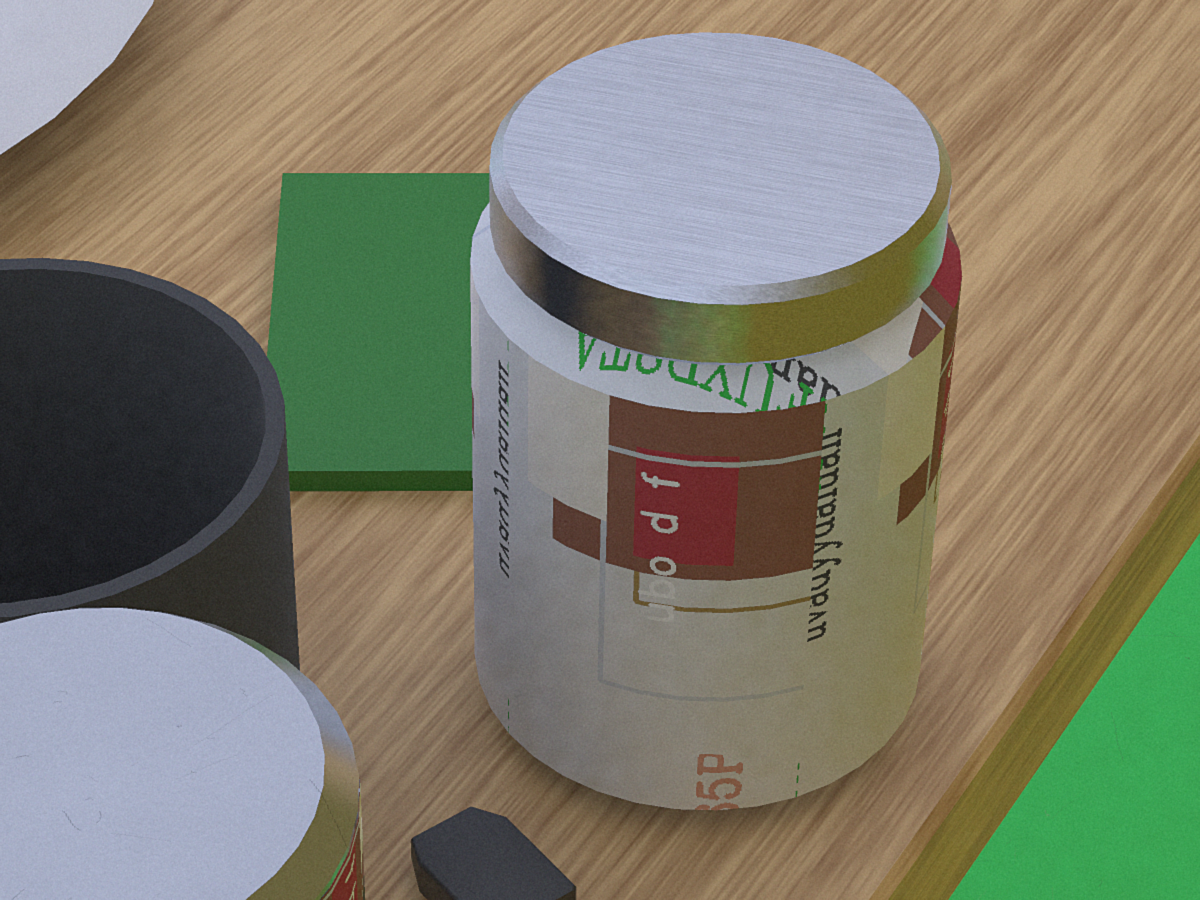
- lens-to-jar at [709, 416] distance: 50 cm
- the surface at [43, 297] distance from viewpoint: 55 cm
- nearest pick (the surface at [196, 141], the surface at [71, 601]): The surface at [71, 601]
